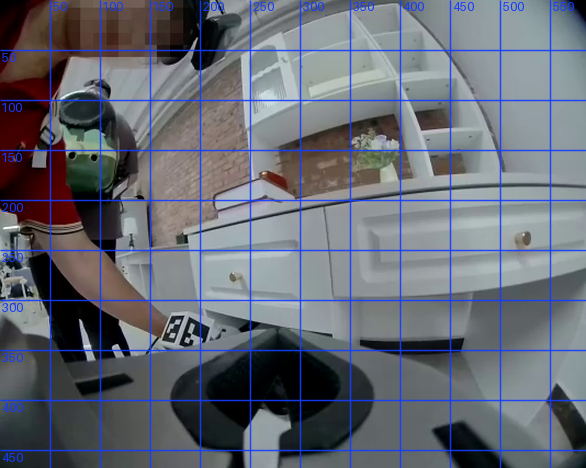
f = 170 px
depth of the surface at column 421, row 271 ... 7.9 inches
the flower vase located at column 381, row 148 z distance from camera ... 21.3 inches
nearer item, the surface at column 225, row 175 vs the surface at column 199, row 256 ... the surface at column 199, row 256
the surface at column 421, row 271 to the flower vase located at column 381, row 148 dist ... 20.2 inches
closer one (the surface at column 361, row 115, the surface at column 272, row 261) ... the surface at column 272, row 261
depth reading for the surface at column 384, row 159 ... 23.0 inches
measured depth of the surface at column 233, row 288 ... 13.8 inches
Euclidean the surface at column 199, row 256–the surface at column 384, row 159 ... 28.5 inches
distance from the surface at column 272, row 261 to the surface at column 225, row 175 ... 47.2 inches
